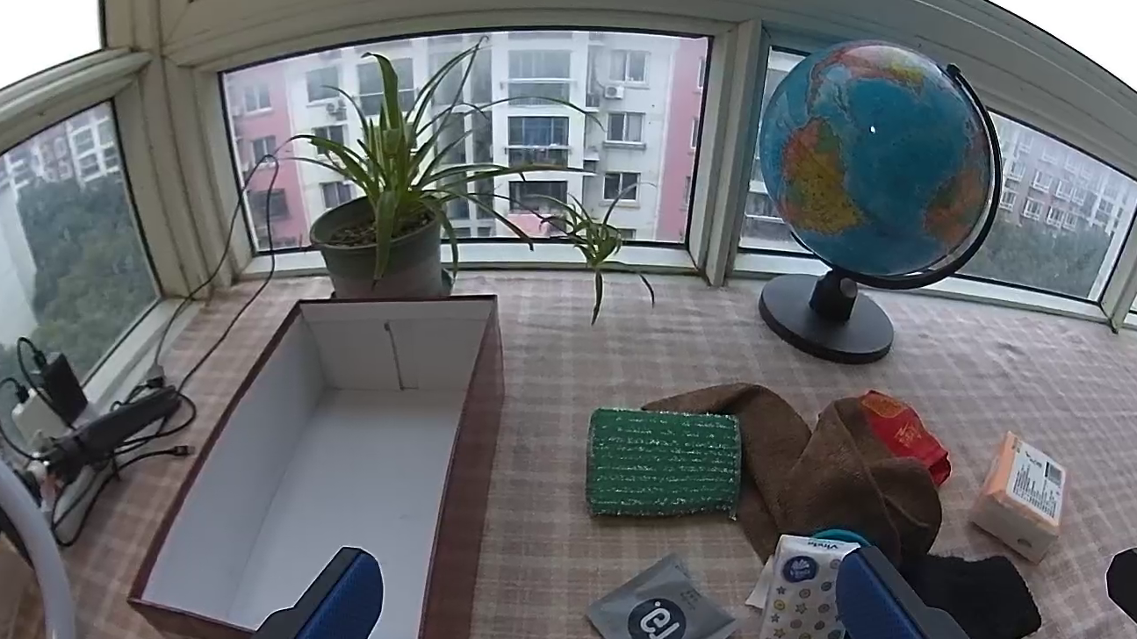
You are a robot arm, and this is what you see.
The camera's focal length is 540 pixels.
| the orange-white tissue pack located at x=1021, y=496 camera distance (millimetres) | 361 |
| the green sponge width (real) (millimetres) | 81 |
| the red pouch located at x=903, y=430 ↔ the potted plant located at x=384, y=241 distance (millimetres) | 459 |
| line length the orange-white tissue pack located at x=1021, y=496 to the globe located at x=876, y=171 (millimetres) | 304 |
| closest to lens, the grey sachet or the globe | grey sachet |
| more distant: the red pouch or the patterned tissue pack located at x=802, y=597 | red pouch |
